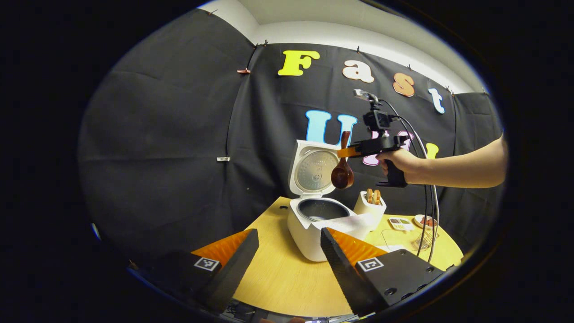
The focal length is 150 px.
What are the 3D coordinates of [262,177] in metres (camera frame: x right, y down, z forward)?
(-0.165, 0.122, 0.951)

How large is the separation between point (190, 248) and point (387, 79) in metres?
1.878

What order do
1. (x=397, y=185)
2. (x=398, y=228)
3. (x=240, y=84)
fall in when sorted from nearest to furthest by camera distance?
(x=397, y=185)
(x=398, y=228)
(x=240, y=84)

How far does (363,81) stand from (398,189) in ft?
2.809

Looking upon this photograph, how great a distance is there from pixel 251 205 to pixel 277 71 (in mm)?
1115

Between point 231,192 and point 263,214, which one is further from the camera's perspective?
point 231,192

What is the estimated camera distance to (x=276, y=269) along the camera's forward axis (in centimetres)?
31.9

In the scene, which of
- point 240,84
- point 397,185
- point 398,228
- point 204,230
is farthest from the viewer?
point 240,84

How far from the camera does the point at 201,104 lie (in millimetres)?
627

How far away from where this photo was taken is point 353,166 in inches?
32.74

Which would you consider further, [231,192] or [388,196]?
[231,192]

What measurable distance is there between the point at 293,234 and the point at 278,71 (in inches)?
42.68

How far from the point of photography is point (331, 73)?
773 millimetres

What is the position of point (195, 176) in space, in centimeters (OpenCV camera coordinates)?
(-51.1, 9.1, 68.4)

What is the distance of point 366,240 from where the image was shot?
46.6 cm

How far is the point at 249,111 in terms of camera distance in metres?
0.902

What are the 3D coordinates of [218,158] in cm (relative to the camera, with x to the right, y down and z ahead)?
(-43.0, -2.5, 83.0)

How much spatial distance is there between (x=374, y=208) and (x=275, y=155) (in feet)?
2.172

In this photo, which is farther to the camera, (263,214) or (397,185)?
(263,214)

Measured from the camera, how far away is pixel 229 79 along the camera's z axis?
750mm

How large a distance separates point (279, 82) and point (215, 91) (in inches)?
16.87

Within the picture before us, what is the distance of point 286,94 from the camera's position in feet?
2.785

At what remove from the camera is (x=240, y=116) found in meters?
0.893
